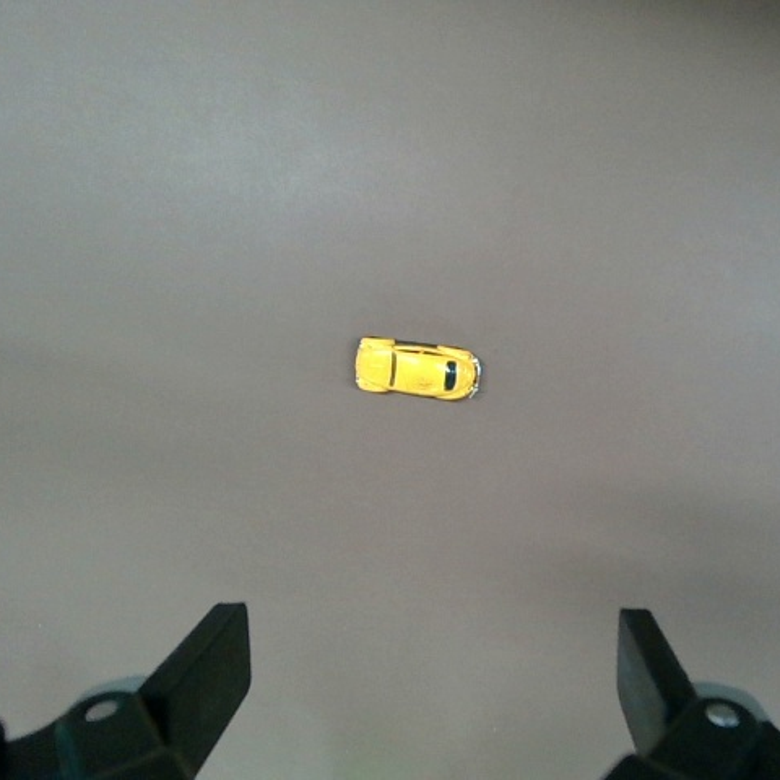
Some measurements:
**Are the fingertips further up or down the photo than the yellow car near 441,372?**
down

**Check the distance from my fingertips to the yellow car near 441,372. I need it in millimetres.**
385 mm

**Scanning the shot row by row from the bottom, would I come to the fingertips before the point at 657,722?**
no

